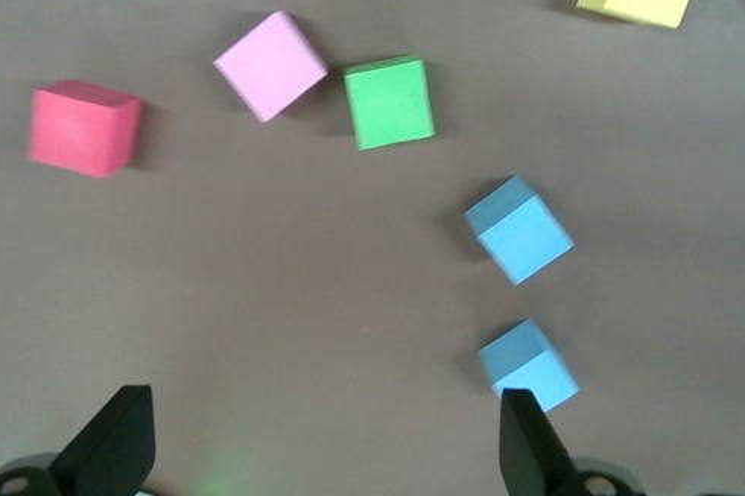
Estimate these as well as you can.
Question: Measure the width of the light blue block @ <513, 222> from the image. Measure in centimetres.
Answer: 6.0

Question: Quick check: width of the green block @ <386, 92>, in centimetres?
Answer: 6.1

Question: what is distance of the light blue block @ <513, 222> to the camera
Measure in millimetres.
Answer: 503

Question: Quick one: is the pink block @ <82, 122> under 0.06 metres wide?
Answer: no

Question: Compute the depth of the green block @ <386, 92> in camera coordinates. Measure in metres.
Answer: 0.465

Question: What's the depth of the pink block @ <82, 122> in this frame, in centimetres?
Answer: 46.8

